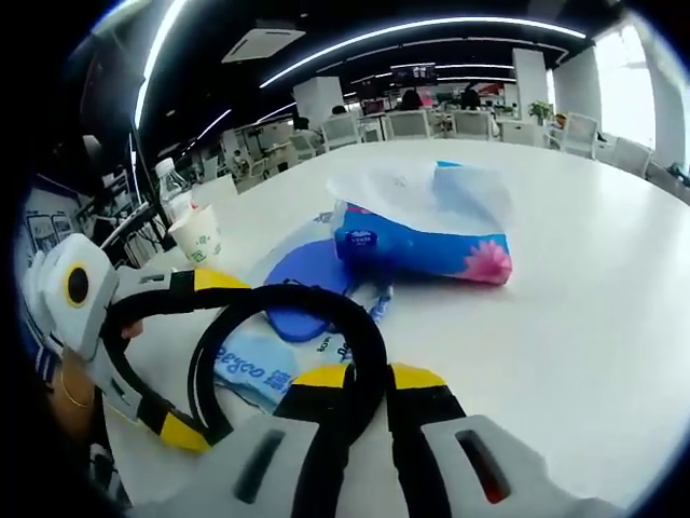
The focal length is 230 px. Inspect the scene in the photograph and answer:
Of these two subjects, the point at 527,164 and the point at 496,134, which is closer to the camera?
the point at 527,164

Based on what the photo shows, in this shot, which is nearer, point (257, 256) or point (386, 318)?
point (386, 318)

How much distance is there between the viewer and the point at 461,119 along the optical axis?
204.0 cm

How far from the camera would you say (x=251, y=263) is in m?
0.263

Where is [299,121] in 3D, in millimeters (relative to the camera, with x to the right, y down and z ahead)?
(-1131, -2433, 3275)

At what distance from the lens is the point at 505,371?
10.4 centimetres

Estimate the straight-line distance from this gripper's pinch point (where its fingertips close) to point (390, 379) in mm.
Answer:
32

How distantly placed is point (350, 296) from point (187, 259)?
0.368 meters

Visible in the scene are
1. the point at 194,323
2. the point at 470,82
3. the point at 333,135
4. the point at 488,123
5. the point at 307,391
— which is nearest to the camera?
the point at 307,391

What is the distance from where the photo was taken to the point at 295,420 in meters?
0.059

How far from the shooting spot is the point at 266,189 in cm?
61.0

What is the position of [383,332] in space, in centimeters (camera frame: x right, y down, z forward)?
(1.3, 4.8, 15.0)

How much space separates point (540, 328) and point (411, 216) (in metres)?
0.120

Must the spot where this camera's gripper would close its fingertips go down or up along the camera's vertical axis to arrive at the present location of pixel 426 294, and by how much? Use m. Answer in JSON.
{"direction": "up", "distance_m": 0.031}

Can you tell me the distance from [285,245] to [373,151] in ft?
2.048

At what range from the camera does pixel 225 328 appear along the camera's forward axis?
0.143 meters

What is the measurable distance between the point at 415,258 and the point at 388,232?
0.087 ft

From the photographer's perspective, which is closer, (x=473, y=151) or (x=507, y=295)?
(x=507, y=295)

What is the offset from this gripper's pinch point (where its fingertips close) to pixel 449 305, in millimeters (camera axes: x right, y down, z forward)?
(49, -24, 27)

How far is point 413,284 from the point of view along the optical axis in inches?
7.11

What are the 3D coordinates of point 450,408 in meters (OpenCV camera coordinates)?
(0.031, 0.053, 0.066)

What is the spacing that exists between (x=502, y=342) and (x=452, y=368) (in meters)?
0.038

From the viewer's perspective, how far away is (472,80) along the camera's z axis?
3.220 metres

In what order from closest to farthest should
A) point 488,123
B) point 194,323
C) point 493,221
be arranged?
point 493,221
point 194,323
point 488,123

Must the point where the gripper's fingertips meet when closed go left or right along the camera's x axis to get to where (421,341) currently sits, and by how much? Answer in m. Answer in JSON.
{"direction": "right", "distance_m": 0.025}

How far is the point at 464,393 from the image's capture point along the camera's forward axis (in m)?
0.102

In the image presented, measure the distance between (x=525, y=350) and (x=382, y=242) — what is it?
0.404 ft
